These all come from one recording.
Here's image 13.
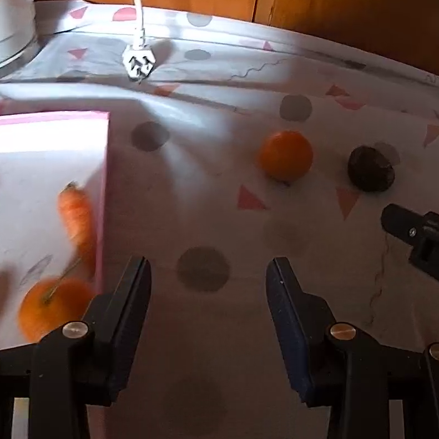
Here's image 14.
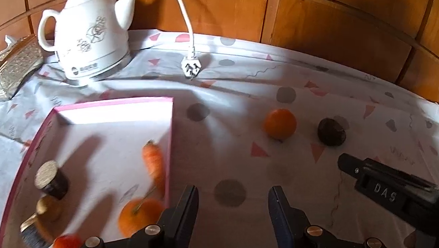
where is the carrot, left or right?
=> left
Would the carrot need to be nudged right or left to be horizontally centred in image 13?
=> right
